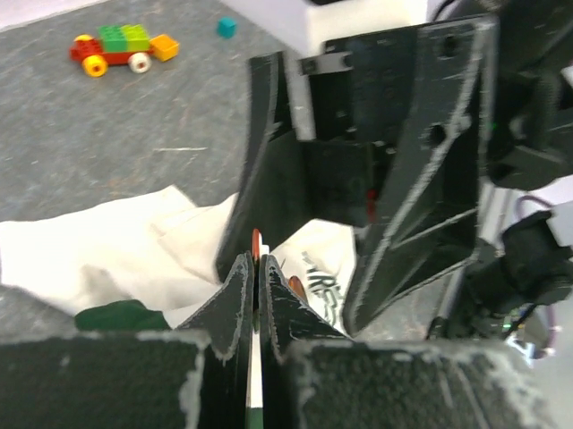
Query: the camera and the spot at pixel column 442, row 125 more than 90 millimetres apart?
[A] No
[B] Yes
Result: B
Query: the camera and the spot at pixel column 414, row 352 more than 70 millimetres apart?
[A] No
[B] Yes
Result: A
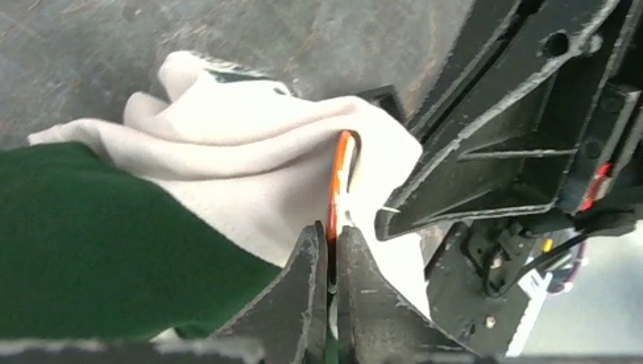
Query: the camera and the spot at pixel column 398, row 95 more than 340 millimetres apart?
[A] Yes
[B] No
Result: A
Query: the camera and the spot at pixel column 521, row 69 more than 80 millimetres apart?
[A] Yes
[B] No
Result: A
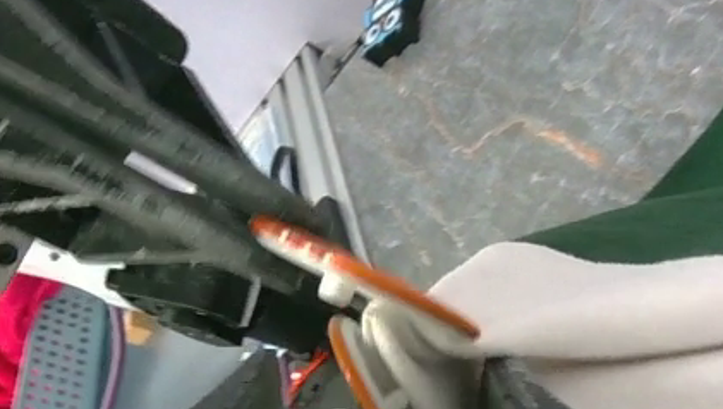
Query: the camera and the spot at pixel column 553, row 28 more than 800 millimetres apart?
[A] Yes
[B] No
Result: B
Query: the camera and the spot at pixel column 397, row 375 more than 240 millimetres apart?
[A] Yes
[B] No
Result: B
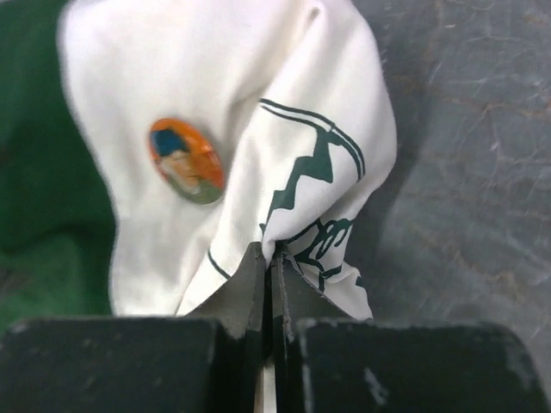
Query: the camera and the spot at pixel column 542, row 33 more than 70 millimetres apart?
[A] Yes
[B] No
Result: A
Query: the camera and the spot at pixel column 12, row 89 more than 100 millimetres apart?
[A] No
[B] Yes
Result: B
